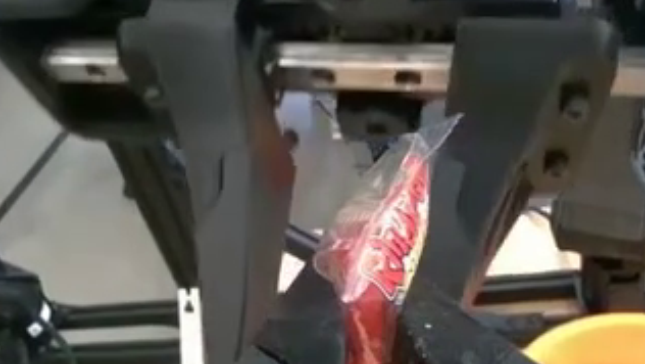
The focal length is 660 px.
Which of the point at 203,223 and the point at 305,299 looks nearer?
the point at 305,299

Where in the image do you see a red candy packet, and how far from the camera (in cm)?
(390,240), 9.8 cm

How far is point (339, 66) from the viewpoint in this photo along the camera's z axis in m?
0.150

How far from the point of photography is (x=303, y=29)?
0.151 m

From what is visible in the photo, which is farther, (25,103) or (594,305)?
(25,103)

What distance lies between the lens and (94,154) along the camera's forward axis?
292.1cm

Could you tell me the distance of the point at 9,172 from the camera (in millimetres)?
2950

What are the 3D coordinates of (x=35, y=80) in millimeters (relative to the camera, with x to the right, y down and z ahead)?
(-74, -26, 169)

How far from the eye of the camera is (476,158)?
125mm

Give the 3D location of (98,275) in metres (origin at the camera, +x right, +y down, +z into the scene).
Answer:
(-0.748, 0.311, 2.210)

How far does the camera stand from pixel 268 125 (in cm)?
15.2

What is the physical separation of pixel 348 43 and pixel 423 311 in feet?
0.270

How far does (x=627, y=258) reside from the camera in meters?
0.506

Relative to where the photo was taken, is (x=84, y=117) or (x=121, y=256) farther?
(x=121, y=256)

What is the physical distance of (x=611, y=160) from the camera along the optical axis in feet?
1.508

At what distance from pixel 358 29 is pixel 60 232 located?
2539 mm

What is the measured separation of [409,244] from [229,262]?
0.043 meters
